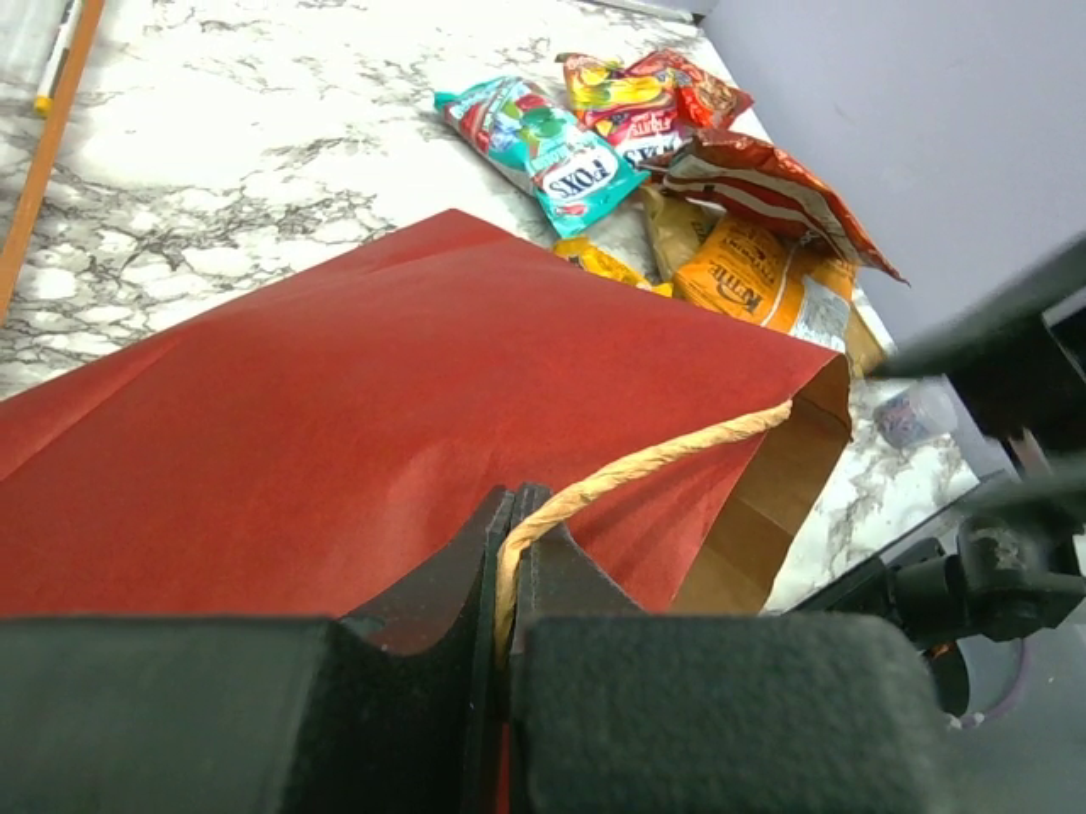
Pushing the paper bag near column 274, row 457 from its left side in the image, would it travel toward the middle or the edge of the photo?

the middle

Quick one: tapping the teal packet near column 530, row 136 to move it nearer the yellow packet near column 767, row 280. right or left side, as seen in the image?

left

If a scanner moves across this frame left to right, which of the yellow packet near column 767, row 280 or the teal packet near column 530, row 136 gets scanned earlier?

the teal packet

